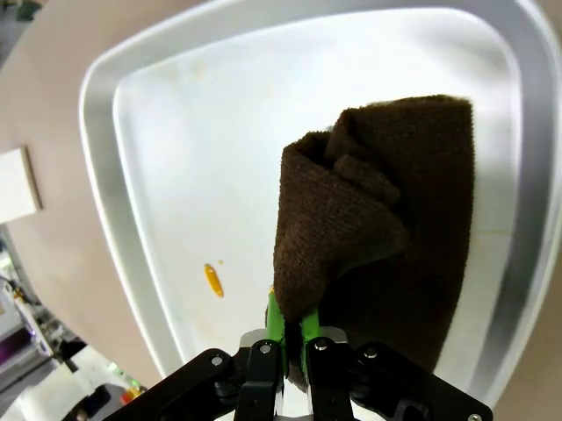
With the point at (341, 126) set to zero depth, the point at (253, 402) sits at -4.5 centimetres.
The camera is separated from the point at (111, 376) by 73.1 centimetres.
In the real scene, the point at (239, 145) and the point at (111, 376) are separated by 86.4 centimetres, point to point.
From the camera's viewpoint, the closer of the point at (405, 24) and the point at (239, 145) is the point at (405, 24).
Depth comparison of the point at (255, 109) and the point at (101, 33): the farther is the point at (101, 33).
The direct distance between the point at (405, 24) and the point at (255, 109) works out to 8.7 centimetres.
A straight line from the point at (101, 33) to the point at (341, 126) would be 22.4 centimetres long.
